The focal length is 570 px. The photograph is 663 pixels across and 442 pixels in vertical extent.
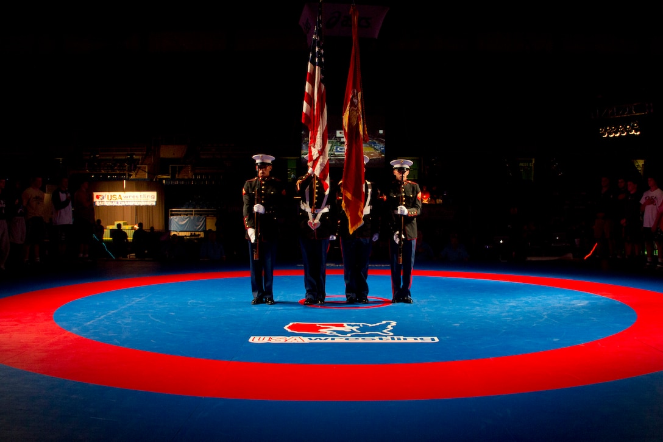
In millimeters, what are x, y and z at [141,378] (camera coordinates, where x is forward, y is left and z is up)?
(4371, 1472, -1220)

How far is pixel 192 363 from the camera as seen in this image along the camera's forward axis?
4844 millimetres

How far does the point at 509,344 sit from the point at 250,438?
332 centimetres

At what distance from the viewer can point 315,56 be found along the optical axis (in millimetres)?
8961

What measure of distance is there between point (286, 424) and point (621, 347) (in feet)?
12.1

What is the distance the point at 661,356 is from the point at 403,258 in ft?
13.5

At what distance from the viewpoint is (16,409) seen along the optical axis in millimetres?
3625

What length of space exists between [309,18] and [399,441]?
17762 millimetres

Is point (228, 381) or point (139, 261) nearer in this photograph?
point (228, 381)

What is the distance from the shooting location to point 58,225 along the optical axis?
15969 mm

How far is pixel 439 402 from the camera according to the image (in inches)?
149

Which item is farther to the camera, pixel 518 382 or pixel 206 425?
pixel 518 382

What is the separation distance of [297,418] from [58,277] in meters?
10.3

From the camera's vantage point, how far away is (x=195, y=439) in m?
3.16

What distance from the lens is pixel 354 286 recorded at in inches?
342

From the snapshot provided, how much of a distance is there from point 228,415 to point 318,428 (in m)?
0.61

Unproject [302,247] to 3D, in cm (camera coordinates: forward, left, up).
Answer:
(877, 45, -42)

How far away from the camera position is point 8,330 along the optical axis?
6383 mm

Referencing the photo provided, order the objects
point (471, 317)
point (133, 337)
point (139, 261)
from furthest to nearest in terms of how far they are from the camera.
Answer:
point (139, 261), point (471, 317), point (133, 337)

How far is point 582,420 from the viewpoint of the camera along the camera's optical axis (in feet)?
11.2

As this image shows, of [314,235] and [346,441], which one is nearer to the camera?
[346,441]

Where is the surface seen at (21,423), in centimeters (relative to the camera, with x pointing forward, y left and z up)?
(338, 186, -121)

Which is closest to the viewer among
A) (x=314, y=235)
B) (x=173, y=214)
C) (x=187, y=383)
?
(x=187, y=383)
